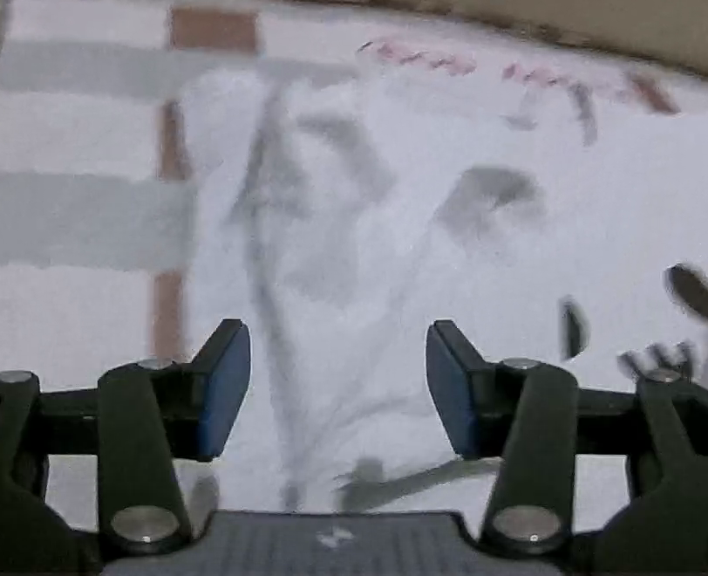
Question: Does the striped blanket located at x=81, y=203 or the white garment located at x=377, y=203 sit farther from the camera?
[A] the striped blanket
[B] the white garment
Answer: B

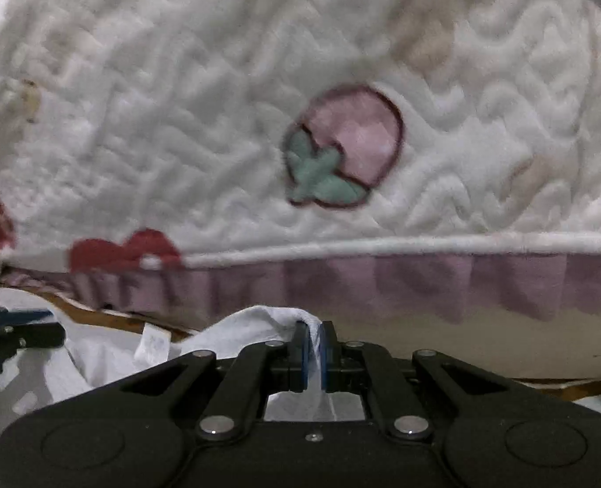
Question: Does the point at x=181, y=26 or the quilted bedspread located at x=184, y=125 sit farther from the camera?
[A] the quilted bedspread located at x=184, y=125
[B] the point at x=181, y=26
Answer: A

